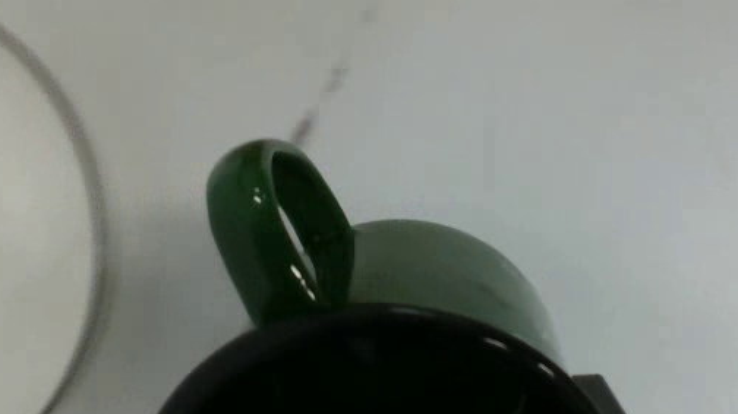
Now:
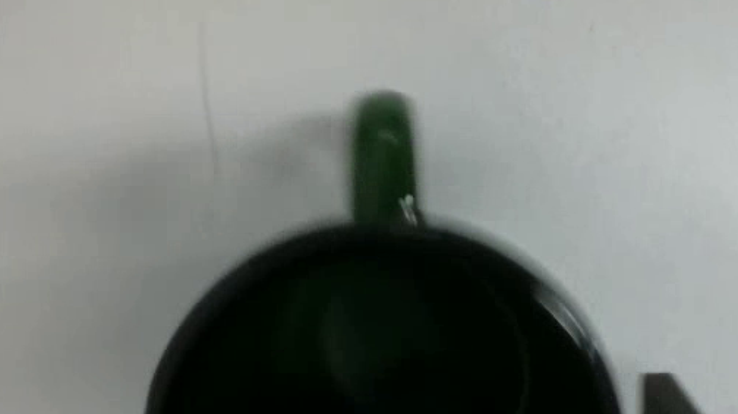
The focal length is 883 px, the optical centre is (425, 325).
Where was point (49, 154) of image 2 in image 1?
[369, 165]
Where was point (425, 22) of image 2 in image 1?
[654, 91]
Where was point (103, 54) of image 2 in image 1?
[418, 98]
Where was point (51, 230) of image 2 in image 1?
[362, 219]
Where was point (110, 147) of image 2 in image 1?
[413, 163]
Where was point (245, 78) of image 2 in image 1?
[516, 122]
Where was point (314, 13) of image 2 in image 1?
[572, 80]
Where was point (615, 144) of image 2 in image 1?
out of view
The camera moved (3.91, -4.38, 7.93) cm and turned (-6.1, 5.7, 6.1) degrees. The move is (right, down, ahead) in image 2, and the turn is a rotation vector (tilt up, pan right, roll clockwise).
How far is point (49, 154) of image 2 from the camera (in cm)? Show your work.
Match in image 1: (369, 165)
Lens distortion: small
Corrected for the turn = (369, 165) rotated by (6.1, -5.7, -6.1) degrees = (255, 75)
Parallax in x = 255 - 49 = 206 px
Pixels from centre = 255 - 425 = -170 px
Depth = (focal length · move right - pixels from centre · move ahead) / parallax = (883 · 3.91 - (-170) · 7.93) / 206 = (3452.53 - (-1348.1)) / 206 = 4800.63 / 206 = 23.3 cm
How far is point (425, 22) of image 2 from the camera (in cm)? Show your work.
Match in image 1: (654, 91)
Lens distortion: small
Corrected for the turn = (654, 91) rotated by (6.1, -5.7, -6.1) degrees = (537, -26)
Parallax in x = 537 - 425 = 112 px
Pixels from centre = 537 - 425 = 112 px
Depth = (focal length · move right - pixels from centre · move ahead) / parallax = (883 · 3.91 - 112 · 7.93) / 112 = (3452.53 - 888.16) / 112 = 2564.37 / 112 = 22.9 cm
